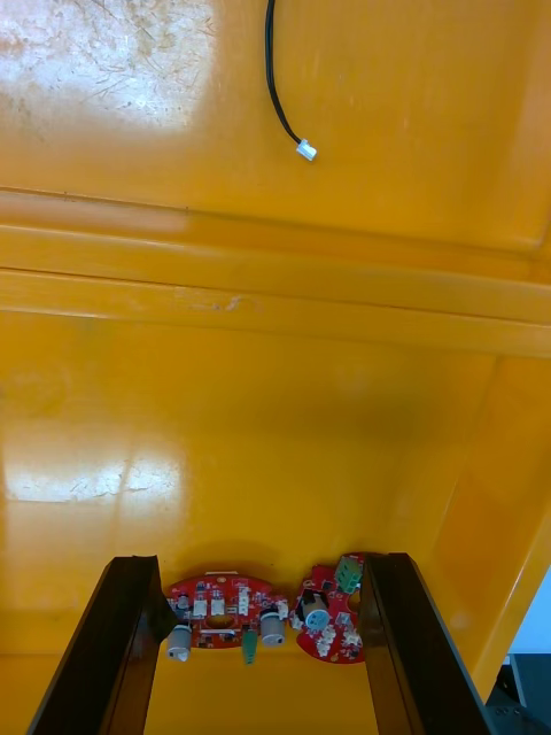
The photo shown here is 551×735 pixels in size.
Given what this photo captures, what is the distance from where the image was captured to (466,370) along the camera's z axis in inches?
9.97

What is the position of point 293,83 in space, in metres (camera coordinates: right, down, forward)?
(0.012, -0.118, 0.194)

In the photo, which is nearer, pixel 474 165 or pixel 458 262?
pixel 458 262

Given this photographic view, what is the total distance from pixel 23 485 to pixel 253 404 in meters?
0.14

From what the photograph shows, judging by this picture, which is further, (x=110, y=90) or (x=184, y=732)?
(x=184, y=732)

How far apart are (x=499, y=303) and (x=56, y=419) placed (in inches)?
8.68

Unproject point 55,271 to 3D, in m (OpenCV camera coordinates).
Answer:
(-0.072, -0.029, 0.154)

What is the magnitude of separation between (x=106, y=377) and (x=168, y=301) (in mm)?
94

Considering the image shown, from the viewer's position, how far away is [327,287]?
0.535 ft

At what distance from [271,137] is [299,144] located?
0.59 inches

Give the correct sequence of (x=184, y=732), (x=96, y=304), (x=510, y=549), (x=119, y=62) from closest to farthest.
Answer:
(x=96, y=304), (x=119, y=62), (x=510, y=549), (x=184, y=732)

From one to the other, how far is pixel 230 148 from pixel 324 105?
0.150 ft

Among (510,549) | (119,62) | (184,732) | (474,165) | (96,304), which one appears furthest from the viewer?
(184,732)

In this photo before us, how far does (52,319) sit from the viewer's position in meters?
0.22

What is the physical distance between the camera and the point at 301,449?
26.3cm

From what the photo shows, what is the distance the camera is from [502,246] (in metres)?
0.23

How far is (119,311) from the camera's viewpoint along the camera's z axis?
161mm

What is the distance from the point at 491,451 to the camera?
25.6cm

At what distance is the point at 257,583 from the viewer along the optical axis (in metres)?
0.28

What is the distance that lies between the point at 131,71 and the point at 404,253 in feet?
0.45

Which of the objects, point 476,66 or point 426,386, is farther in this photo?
point 426,386

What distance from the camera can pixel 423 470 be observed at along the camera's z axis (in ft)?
0.91

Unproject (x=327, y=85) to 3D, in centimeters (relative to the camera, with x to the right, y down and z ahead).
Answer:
(2.8, -11.8, 19.5)
